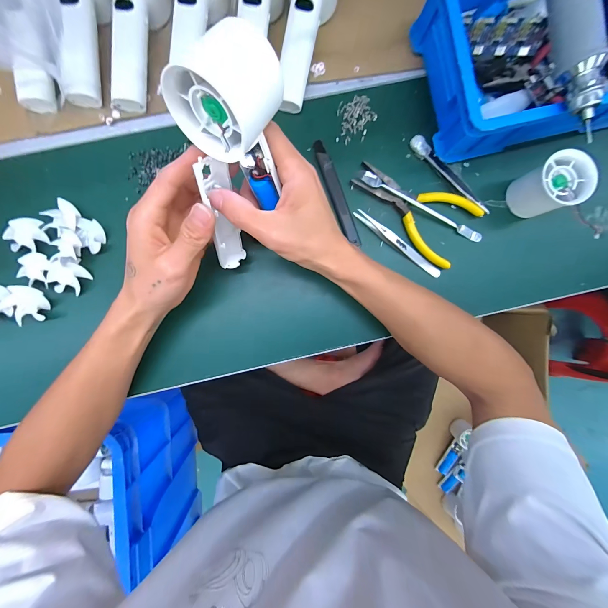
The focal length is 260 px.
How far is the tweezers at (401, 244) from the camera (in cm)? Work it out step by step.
Opposite edges: (355, 211), (439, 275)
Physical size parallel to the image plane ≈ 12.4 cm
Size in pixels = sqrt((439 - 355)^2 + (275 - 211)^2) = 106 px
Depth = focal length * physical size / size in pixels = 260 * 12.4 / 106 = 30.4 cm
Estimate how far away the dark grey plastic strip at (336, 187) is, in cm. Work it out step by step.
Opposite edges: (316, 140), (356, 246)
Physical size parallel to the image plane ≈ 13.2 cm
Size in pixels = sqrt((356 - 316)^2 + (246 - 140)^2) = 113 px
Depth = focal length * physical size / size in pixels = 260 * 13.2 / 113 = 30.4 cm
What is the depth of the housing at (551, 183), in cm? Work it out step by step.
Opposite edges: (513, 214), (594, 160)
Physical size parallel to the image plane ≈ 10.9 cm
Size in pixels = sqrt((594 - 513)^2 + (214 - 160)^2) = 97 px
Depth = focal length * physical size / size in pixels = 260 * 10.9 / 97 = 29.2 cm
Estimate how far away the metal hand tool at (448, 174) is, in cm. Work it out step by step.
Opposite edges: (415, 135), (486, 213)
Physical size parallel to the image plane ≈ 12.5 cm
Size in pixels = sqrt((486 - 415)^2 + (213 - 135)^2) = 105 px
Depth = focal length * physical size / size in pixels = 260 * 12.5 / 105 = 31.0 cm
